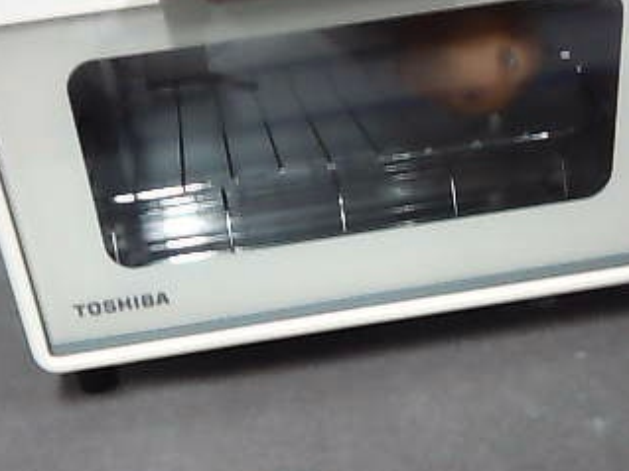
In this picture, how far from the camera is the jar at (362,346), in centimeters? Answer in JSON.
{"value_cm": null}
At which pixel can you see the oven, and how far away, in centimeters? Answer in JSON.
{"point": [332, 288], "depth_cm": 40}
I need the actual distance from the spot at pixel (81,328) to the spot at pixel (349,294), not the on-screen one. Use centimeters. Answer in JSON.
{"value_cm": 12}
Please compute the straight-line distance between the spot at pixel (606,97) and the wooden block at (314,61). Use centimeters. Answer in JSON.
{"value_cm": null}
